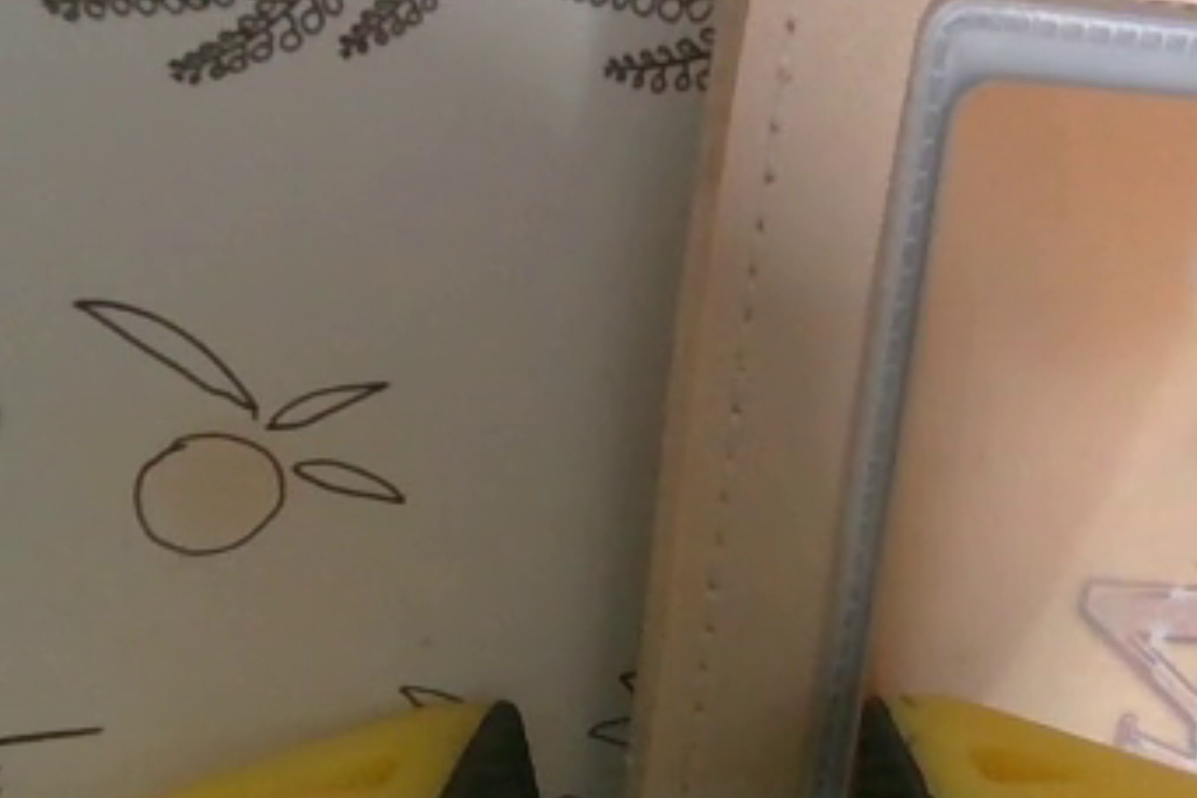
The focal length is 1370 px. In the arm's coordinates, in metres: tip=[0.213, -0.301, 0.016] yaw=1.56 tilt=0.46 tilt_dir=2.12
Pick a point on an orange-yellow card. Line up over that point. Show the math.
Orange-yellow card: at (1174, 365)
Spot straight below the gripper: (685, 756)
Gap right in the image ≈ 0.039 m
Gap up in the image ≈ 0.023 m
Image right, in the arm's axes = (cos(yaw), sin(yaw)) = (cos(1.56), sin(1.56)) = (0.011, 1.000)
Image up, in the arm's axes = (-sin(yaw), cos(yaw)) = (-1.000, 0.011)
Move = gap right × image right + gap up × image up = 0.039 × (0.011, 1.000) + 0.023 × (-1.000, 0.011) = (-0.023, 0.039) m
Goal = tip + move = (0.213, -0.301) + (-0.023, 0.039) = (0.190, -0.262) m
Length of the move = √((-0.023)² + 0.039²) = 0.045 m
Lined up already (within 0.02 m)? 0.045 ≥ 0.02, so no
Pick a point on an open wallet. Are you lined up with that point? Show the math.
Open wallet: at (715, 470)
Spot straight below the gripper: (685, 756)
Gap right in the image ≈ 0.002 m
Gap up in the image ≈ 0.022 m
Image right, in the arm's axes = (cos(yaw), sin(yaw)) = (cos(1.56), sin(1.56)) = (0.011, 1.000)
Image up, in the arm's axes = (-sin(yaw), cos(yaw)) = (-1.000, 0.011)
Move = gap right × image right + gap up × image up = 0.002 × (0.011, 1.000) + 0.022 × (-1.000, 0.011) = (-0.022, 0.002) m
Goal = tip + move = (0.213, -0.301) + (-0.022, 0.002) = (0.191, -0.299) m
Length of the move = √((-0.022)² + 0.002²) = 0.022 m
Lined up (within 0.02 m)? 0.022 ≥ 0.02, so no
